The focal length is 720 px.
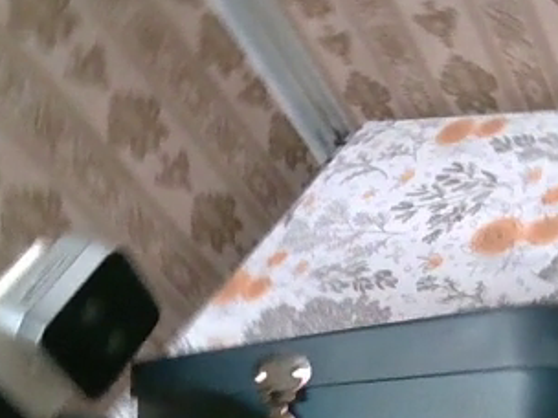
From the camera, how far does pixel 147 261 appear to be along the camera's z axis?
0.765m

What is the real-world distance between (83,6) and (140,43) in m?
0.064

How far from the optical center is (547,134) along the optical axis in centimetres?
60.1

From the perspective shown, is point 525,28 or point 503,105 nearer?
point 525,28

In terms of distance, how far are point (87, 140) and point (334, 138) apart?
297 mm

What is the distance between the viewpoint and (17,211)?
0.689 meters

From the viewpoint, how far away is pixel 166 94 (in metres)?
0.776

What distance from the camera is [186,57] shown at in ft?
2.584

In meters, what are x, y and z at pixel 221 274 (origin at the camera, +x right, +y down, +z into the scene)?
(-0.064, 0.075, 0.820)

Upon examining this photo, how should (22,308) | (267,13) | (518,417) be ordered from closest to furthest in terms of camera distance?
(518,417)
(22,308)
(267,13)

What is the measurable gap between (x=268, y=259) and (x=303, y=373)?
510 mm

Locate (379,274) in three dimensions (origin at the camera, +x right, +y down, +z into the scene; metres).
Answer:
(0.083, 0.054, 0.589)

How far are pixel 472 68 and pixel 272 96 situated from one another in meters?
0.256

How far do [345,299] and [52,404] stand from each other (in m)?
0.389

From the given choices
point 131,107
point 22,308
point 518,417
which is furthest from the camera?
point 131,107

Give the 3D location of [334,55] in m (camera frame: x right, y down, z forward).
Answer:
(0.063, -0.167, 0.803)

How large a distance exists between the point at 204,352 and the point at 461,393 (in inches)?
3.61

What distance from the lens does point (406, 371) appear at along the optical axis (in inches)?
7.10

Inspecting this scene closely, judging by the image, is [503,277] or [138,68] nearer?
[503,277]

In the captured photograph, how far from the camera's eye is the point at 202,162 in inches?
31.60

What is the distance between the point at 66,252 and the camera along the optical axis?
233mm

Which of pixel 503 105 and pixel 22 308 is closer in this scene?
pixel 22 308

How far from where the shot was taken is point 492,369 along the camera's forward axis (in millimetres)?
165
